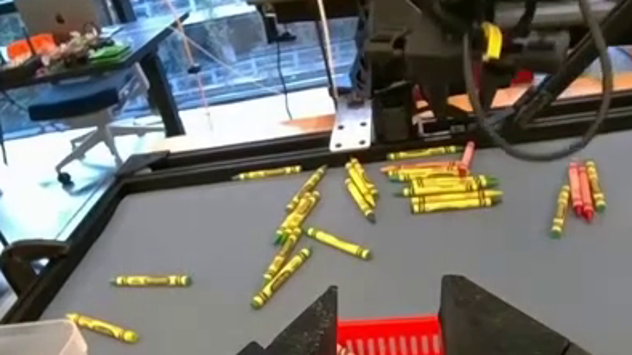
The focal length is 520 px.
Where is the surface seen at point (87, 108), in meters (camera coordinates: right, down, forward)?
(-1.216, -0.364, 2.821)

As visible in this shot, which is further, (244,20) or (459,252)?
(244,20)

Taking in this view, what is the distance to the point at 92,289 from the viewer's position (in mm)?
523

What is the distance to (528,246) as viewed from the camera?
454 mm

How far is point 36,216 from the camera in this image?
2.678 m

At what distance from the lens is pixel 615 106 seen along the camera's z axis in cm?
63.0

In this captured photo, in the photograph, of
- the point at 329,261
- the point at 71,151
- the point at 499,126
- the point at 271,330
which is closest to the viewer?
the point at 271,330

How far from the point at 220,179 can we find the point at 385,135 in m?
0.219

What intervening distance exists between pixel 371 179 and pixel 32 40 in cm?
198.5

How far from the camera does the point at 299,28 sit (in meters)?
1.175

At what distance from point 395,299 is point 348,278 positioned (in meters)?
0.052

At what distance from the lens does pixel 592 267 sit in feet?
1.368

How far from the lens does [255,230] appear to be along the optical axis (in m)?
0.561

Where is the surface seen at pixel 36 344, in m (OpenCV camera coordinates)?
(-0.213, 0.127, 0.391)

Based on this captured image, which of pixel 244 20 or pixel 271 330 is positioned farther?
pixel 244 20

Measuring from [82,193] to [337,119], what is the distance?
2.459 metres

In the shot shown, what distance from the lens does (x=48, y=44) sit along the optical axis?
6.902ft

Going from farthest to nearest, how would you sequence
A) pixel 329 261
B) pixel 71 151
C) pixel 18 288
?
pixel 71 151
pixel 18 288
pixel 329 261

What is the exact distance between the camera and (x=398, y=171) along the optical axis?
1.982 ft

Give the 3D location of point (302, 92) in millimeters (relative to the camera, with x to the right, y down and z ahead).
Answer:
(-82, -521, 3264)

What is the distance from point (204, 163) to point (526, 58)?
445mm

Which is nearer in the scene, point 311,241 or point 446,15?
point 446,15

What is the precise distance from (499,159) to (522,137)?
4.9 centimetres
